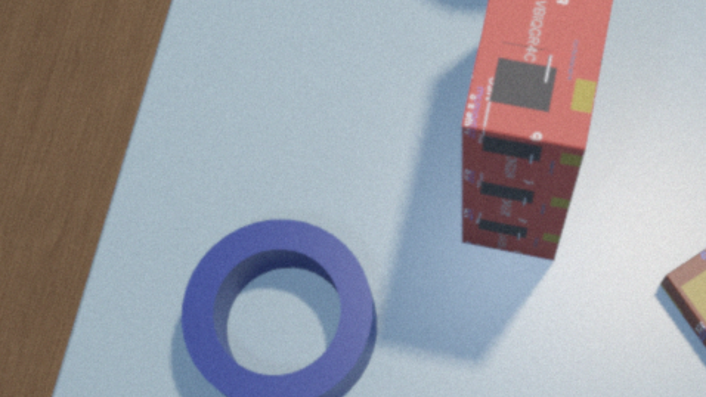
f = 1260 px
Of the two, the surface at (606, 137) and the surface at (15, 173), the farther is the surface at (15, 173).
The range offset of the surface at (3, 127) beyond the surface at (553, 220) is 32 inches.
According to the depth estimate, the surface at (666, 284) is 30 inches from the camera.
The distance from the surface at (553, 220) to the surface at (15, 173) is 37 inches.
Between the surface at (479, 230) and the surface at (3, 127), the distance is 36 inches.
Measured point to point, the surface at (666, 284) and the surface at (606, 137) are 4 inches apart.
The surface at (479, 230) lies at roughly 30 inches from the camera.
